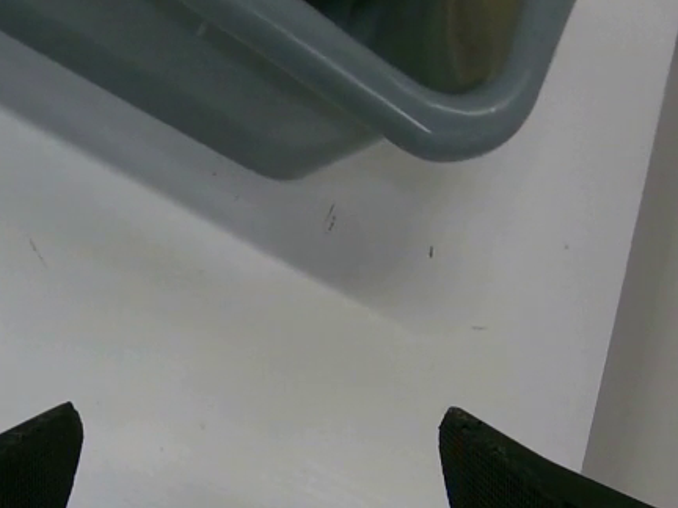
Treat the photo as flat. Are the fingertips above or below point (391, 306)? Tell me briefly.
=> The fingertips appear below point (391, 306) in the photo.
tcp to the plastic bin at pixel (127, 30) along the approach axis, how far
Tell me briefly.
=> 166 mm.
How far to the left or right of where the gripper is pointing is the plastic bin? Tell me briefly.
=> Maybe 56 mm left.
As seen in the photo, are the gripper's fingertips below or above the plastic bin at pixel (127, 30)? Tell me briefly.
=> The gripper's fingertips appear below the plastic bin at pixel (127, 30) in the photo.
